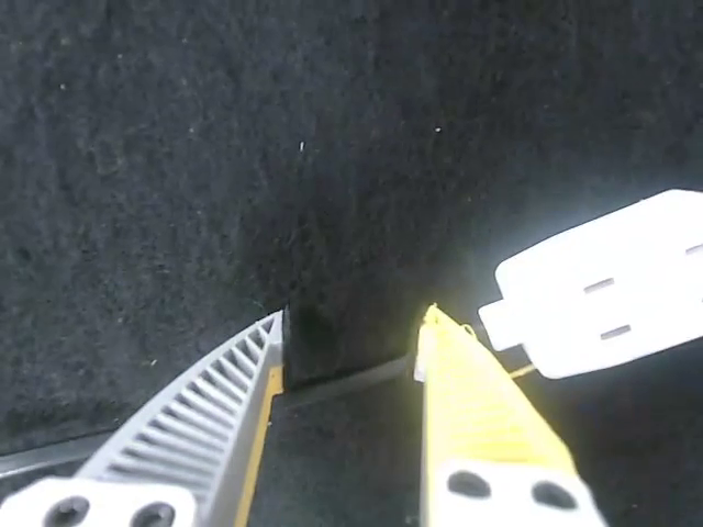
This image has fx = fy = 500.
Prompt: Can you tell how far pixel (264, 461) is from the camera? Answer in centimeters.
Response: About 12.9 cm

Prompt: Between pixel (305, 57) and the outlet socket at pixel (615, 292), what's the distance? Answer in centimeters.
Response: About 8.8 cm

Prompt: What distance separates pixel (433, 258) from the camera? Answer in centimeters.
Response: About 12.5 cm

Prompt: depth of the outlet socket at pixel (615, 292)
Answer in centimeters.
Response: About 11.2 cm

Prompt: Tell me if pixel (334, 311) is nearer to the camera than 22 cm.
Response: Yes

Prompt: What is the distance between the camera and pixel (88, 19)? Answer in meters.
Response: About 0.113 m

